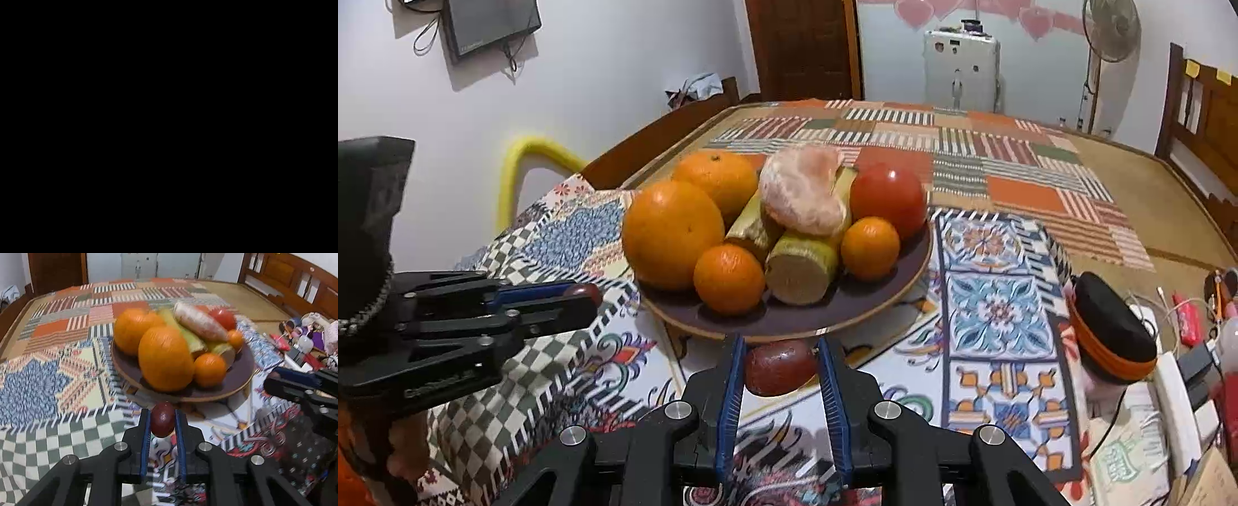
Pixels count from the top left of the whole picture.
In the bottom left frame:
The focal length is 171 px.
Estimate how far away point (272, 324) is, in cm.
84.7
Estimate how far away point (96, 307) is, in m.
0.765
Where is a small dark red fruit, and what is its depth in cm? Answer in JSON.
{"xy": [162, 419], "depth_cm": 11.3}
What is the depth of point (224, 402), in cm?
18.6
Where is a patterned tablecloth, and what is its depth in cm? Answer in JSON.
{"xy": [25, 386], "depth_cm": 18.0}
